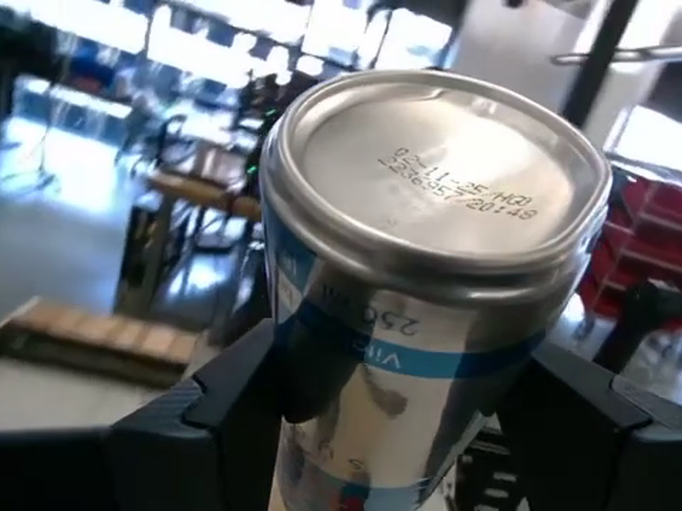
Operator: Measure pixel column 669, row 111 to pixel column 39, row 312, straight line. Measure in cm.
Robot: 400.6cm
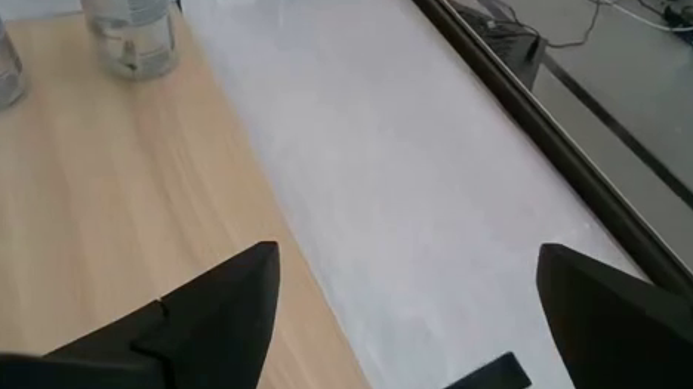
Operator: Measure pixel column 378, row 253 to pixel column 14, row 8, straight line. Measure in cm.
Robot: 43.2cm
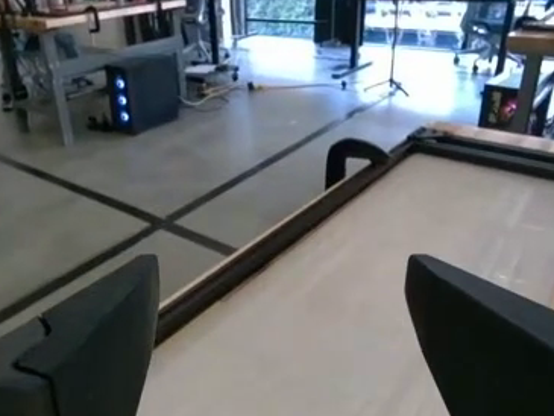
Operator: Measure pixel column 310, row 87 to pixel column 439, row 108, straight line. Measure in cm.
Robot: 116.8cm
